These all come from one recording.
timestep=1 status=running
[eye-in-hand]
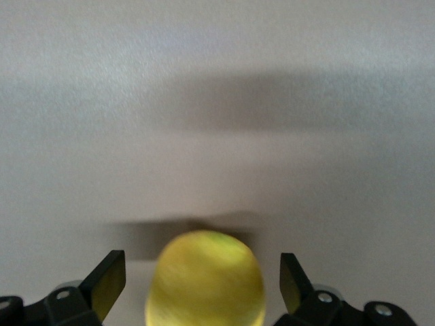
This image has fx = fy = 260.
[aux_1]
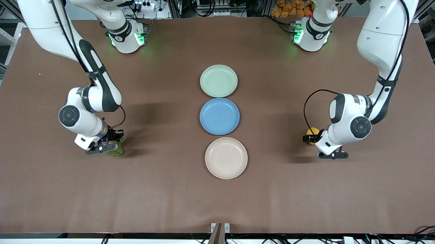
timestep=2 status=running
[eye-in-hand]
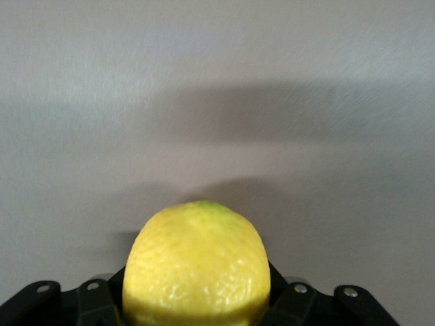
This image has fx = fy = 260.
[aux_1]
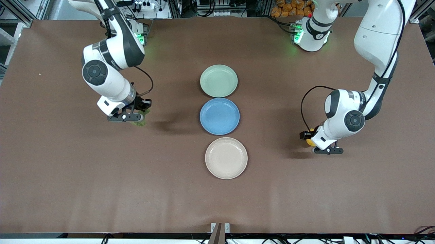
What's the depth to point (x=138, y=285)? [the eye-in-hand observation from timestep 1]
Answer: 17.6 cm
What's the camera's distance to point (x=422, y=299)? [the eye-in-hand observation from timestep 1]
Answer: 18.2 cm
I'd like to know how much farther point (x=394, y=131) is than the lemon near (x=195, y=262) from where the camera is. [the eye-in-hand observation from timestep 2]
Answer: 4.5 cm
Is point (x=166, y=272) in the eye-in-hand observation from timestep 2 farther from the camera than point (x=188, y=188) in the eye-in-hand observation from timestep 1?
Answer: Nope
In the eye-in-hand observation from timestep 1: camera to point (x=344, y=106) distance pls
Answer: 14.7 cm
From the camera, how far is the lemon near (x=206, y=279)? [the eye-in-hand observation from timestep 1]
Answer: 13.0 cm
